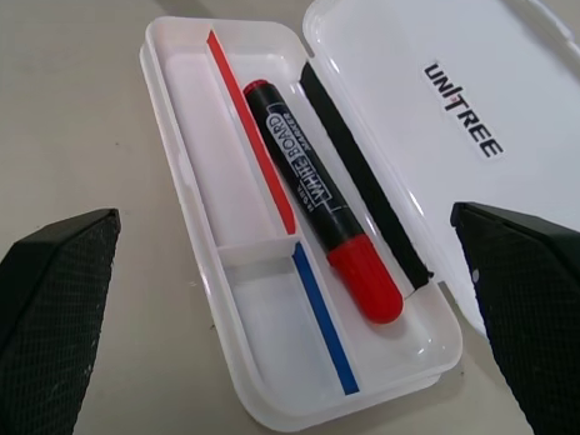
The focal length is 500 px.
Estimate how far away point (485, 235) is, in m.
0.091
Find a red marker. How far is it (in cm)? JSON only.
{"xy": [350, 251], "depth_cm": 19.7}
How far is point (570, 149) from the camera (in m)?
0.180
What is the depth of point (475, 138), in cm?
20.1
